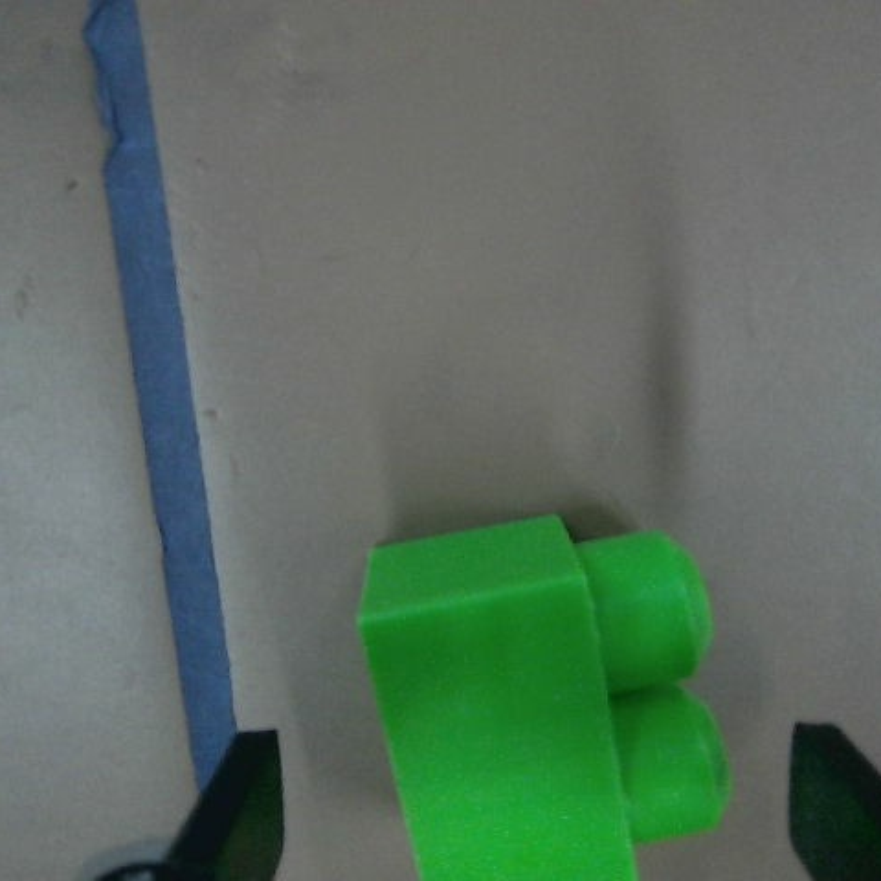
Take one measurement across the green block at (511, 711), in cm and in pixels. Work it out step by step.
Actual size ≈ 5.2 cm
Endpoints: (388, 734), (670, 683)
Apparent size = √((670 - 388)² + (734 - 683)²) = 287 px
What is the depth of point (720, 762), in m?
0.15
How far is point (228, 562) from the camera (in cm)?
16.6
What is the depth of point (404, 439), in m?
0.16
